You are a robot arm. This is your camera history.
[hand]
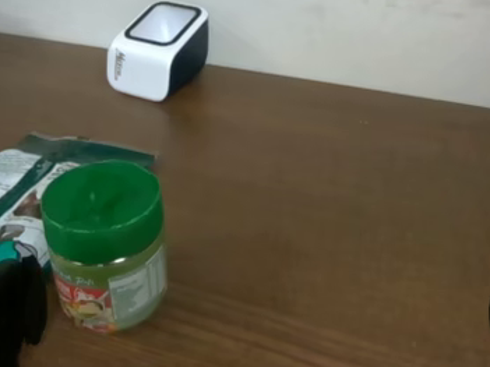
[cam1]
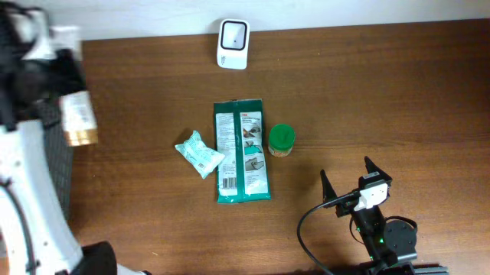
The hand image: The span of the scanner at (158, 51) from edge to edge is 12.3 cm.
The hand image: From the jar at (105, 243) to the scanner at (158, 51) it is 33.0 cm.
